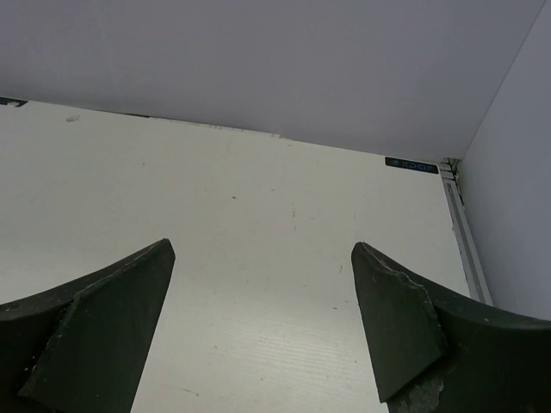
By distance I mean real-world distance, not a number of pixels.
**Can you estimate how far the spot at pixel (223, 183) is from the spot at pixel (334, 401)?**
Looks like 40.7cm.

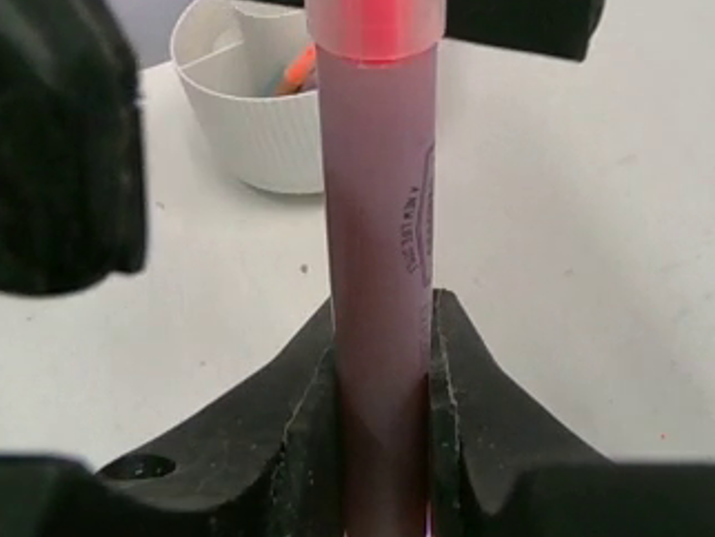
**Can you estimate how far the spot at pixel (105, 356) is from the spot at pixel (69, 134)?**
Looks like 48.5cm.

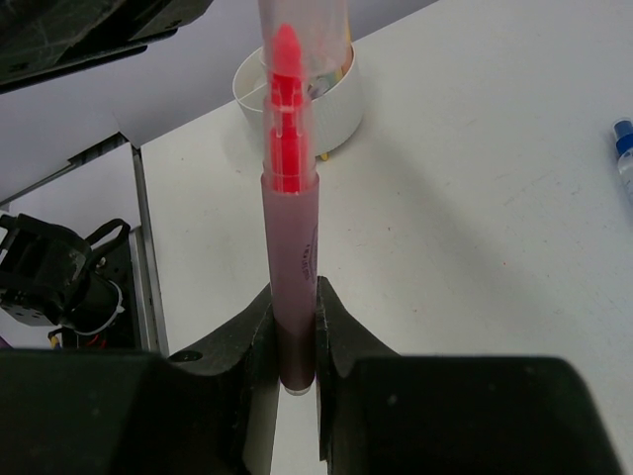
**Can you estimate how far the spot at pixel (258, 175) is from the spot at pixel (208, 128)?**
Looks like 15.0cm.

